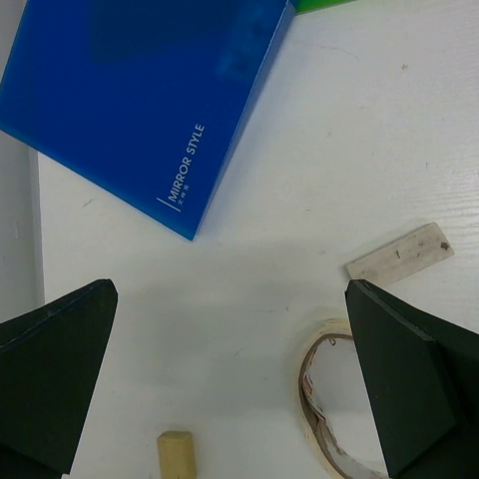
If we drive the gripper forward 0.057 metres, do the fingertips stop short of the point where they'd be even with the beige tape roll?
a. Yes b. No
Answer: b. No
The beige tape roll stays put; if you carried the small yellow eraser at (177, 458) there, would you move it right or left across the image?
a. left b. right
Answer: b. right
which direction does the blue folder need to be dragged to reach the beige tape roll, right or left?
a. right b. left
Answer: a. right
Is the beige tape roll down or up from the small yellow eraser, going by the image?
a. down b. up
Answer: b. up
If the robot picked up the beige tape roll, which way would it have to carry it in the image to reach the blue folder, down or up?
a. up b. down
Answer: a. up
